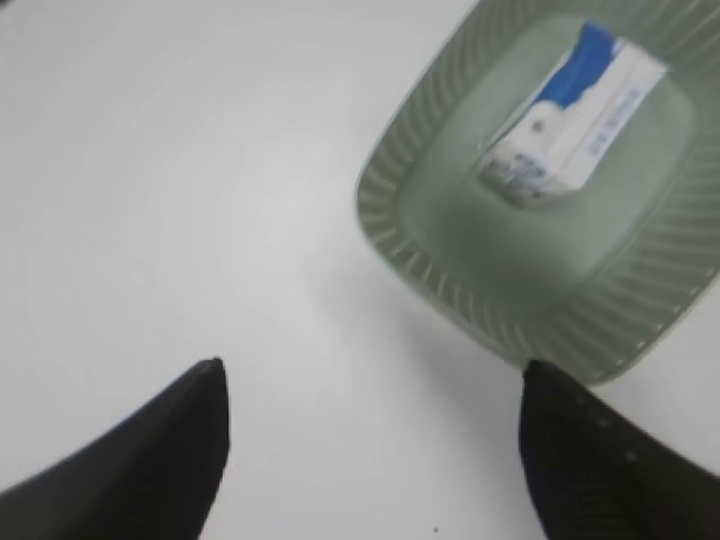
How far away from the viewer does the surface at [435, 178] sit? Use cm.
Approx. 33.8 cm.

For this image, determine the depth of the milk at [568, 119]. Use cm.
Approx. 27.1 cm.

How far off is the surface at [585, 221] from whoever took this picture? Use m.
Approx. 0.331 m.

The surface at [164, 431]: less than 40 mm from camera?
No.

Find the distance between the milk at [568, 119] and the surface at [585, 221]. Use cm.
Approx. 8.2 cm.

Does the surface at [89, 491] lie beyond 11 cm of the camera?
No.

